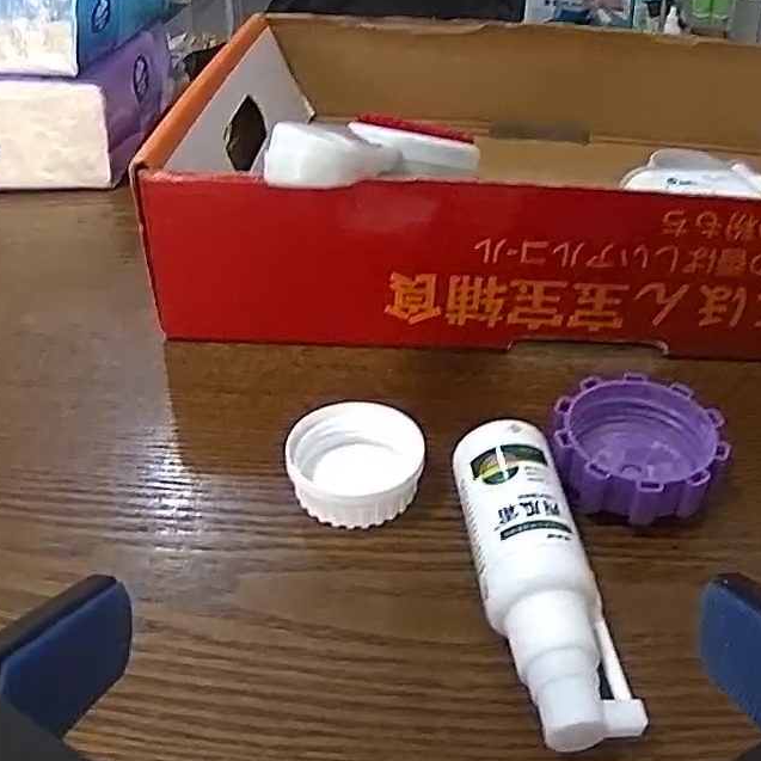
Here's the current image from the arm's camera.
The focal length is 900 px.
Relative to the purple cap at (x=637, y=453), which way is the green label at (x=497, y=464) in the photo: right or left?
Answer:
left
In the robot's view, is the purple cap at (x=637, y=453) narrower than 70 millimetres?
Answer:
yes
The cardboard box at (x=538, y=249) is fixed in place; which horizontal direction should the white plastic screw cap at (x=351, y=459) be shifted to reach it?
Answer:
right
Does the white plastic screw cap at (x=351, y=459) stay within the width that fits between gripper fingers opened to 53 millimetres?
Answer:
yes
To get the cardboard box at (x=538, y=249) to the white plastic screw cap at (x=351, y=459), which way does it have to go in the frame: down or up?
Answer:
down
